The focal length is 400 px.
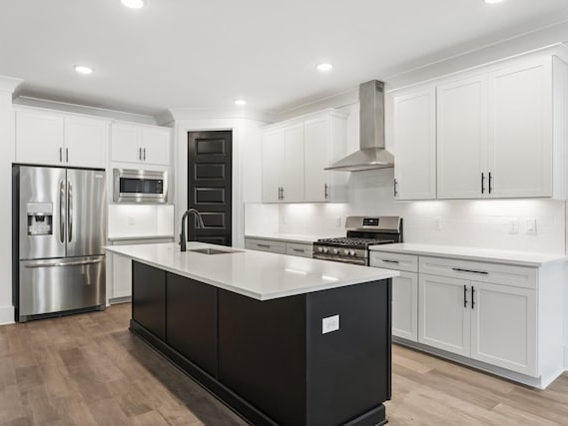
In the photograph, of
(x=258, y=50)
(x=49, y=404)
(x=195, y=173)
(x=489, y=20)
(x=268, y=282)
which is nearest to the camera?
(x=268, y=282)

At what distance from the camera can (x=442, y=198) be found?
11.8 ft

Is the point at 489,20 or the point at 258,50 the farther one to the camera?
the point at 258,50

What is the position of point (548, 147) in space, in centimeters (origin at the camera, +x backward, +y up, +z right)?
(-294, 48, 193)

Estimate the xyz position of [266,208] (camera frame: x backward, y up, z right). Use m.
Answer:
(-5.98, 0.08, -0.27)

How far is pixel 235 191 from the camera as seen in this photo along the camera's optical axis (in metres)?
5.65

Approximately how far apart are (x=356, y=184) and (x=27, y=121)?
3.88m

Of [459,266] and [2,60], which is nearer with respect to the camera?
[459,266]

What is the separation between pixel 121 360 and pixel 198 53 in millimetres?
2786

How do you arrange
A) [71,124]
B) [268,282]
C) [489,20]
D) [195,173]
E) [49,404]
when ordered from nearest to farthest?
[268,282] → [49,404] → [489,20] → [71,124] → [195,173]

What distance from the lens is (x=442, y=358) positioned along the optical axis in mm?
3386

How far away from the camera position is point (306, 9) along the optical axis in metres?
2.89

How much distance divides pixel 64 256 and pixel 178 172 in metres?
1.85

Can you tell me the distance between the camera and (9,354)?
3.45m

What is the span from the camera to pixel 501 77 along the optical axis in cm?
319

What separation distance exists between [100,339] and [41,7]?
2.89 m

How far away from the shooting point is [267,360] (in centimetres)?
228

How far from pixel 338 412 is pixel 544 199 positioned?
2.18m

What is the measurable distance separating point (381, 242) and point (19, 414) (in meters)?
3.26

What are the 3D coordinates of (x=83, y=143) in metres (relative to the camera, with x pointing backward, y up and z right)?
(-4.92, 0.87, -2.49)

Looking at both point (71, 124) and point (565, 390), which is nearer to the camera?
point (565, 390)

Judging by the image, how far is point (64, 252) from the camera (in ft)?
15.4

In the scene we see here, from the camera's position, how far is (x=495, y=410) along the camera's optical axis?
251 cm
